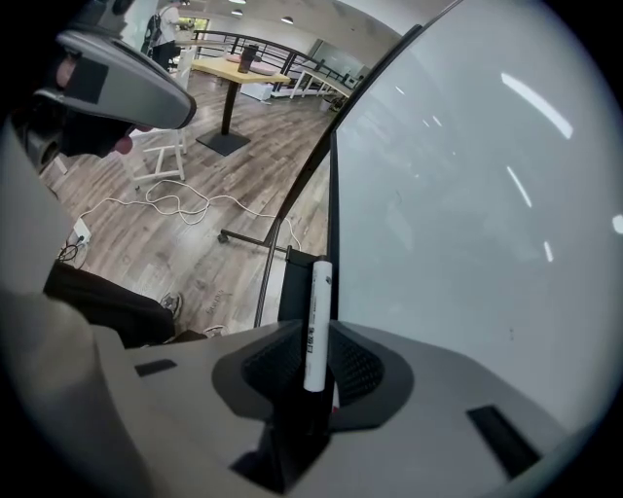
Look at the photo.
<question>Depth-wise, the white whiteboard marker at column 317, row 293 or the point at column 389, row 308: which comes first?</question>
<answer>The point at column 389, row 308 is closer.</answer>
<question>Let me know the depth of the point at column 308, row 293.</question>
<answer>It's 126 millimeters away.</answer>
<question>how about the point at column 329, row 116, is it farther than 1000 millimeters from the camera</question>
<answer>yep</answer>
<question>Distance between the point at column 329, row 116 and the white whiteboard marker at column 317, row 293 please</question>
<answer>Around 4048 millimeters, point to point.</answer>
<question>Order the point at column 234, row 207 and the point at column 231, row 129 by distance to the camera: which is closest?</question>
<answer>That would be the point at column 234, row 207.</answer>
<question>Assess if the point at column 280, row 178 is at a larger distance from the camera than the point at column 345, row 181.</question>
<answer>yep</answer>
